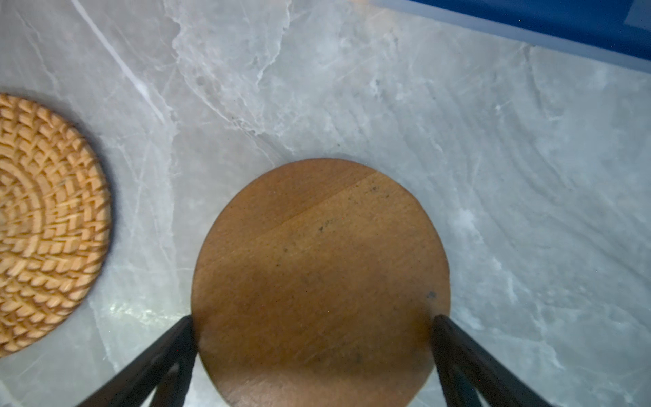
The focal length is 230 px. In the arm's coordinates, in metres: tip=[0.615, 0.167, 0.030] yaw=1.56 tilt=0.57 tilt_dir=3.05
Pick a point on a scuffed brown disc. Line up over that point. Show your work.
Scuffed brown disc: pixel (322, 282)
Spot straight below the gripper: (315, 327)
Offset right in the picture ≈ 0.003 m
Offset up in the picture ≈ 0.019 m
Picture right, in the arm's axes = (cos(yaw), sin(yaw)) = (cos(1.56), sin(1.56)) = (0.011, 1.000)
Picture up, in the arm's axes = (-sin(yaw), cos(yaw)) = (-1.000, 0.011)
Move = offset right × picture right + offset up × picture up = 0.003 × (0.011, 1.000) + 0.019 × (-1.000, 0.011) = (-0.019, 0.003) m
Target = tip + move = (0.615, 0.167) + (-0.019, 0.003) = (0.596, 0.170) m
Distance to move = √((-0.019)² + 0.003²) = 0.019 m
Lined up before the move (within 0.02 m)? 0.019 < 0.02, so yes
